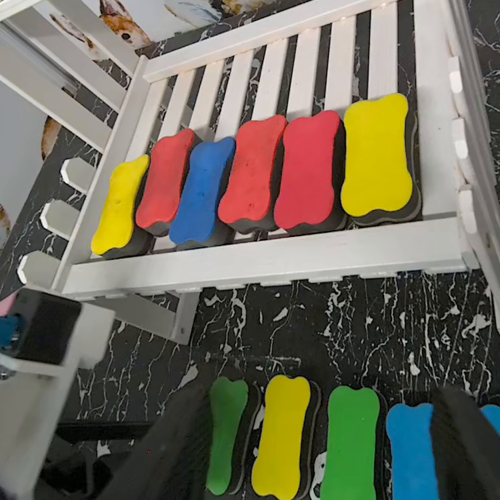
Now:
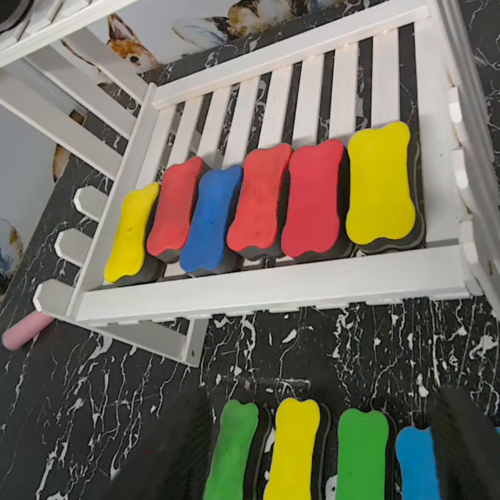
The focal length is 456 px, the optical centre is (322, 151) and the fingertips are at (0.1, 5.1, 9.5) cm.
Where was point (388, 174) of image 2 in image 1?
[385, 146]
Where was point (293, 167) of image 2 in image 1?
[287, 139]
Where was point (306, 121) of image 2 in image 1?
[301, 95]
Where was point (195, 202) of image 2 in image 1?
[185, 174]
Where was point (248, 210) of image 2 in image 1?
[241, 182]
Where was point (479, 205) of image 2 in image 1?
[478, 178]
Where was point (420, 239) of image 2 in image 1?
[416, 212]
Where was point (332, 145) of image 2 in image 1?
[327, 117]
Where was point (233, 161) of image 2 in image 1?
[225, 134]
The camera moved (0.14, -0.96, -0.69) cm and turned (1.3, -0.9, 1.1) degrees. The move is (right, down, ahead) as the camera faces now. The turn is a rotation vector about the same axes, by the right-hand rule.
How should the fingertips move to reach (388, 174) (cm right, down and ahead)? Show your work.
Same point in image 1: (385, 146)
Lens distortion: small, but non-square pixels can throw off triangulation
Depth ≈ 25.2 cm
Right of the camera = (x − centre x) × depth / focal length = (388 − 322) × 25.2 / 456 = 3.6 cm
Down from the camera = (y − centre y) × depth / focal length = (174 − 151) × 25.2 / 456 = 1.3 cm
From the fingertips = (right, down, depth) − fingertips = (3.6, 1.3, 25.2) − (0.1, 5.1, 9.5) = (3.5, -3.8, 15.7) cm
Between the fingers? no
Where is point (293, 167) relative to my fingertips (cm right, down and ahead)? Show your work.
Same point in image 1: (287, 139)
Lens distortion: small, but non-square pixels can throw off triangulation
Depth ≈ 28.8 cm
Right of the camera = (x − centre x) × depth / focal length = (293 − 322) × 28.8 / 456 = -1.8 cm
Down from the camera = (y − centre y) × depth / focal length = (167 − 151) × 28.8 / 456 = 1.0 cm
From the fingertips = (right, down, depth) − fingertips = (-1.8, 1.0, 28.8) − (0.1, 5.1, 9.5) = (-1.9, -4.1, 19.3) cm
Between the fingers? no
